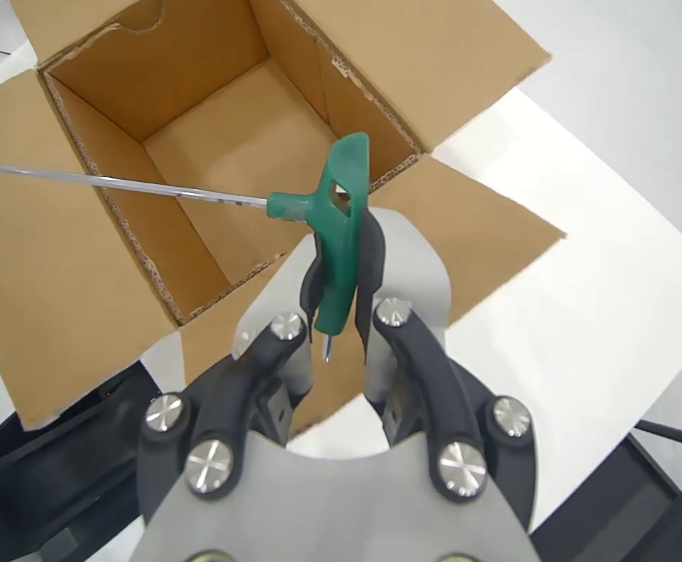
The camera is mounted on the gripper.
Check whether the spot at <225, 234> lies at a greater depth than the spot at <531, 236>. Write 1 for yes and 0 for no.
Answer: 1
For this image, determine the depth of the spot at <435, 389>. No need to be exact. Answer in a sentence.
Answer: The camera sees the spot at <435, 389> at a depth of 74 millimeters.
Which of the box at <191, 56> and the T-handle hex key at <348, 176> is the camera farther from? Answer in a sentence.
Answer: When the box at <191, 56> and the T-handle hex key at <348, 176> are compared by camera distance, the farther is the box.
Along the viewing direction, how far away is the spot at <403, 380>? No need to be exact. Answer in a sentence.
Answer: From where the picture was taken, the spot at <403, 380> is about 81 millimeters away.
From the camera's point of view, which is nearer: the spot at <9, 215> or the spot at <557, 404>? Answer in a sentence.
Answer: The spot at <9, 215> and the spot at <557, 404> differ in depth, and the closer of them is the spot at <9, 215>.
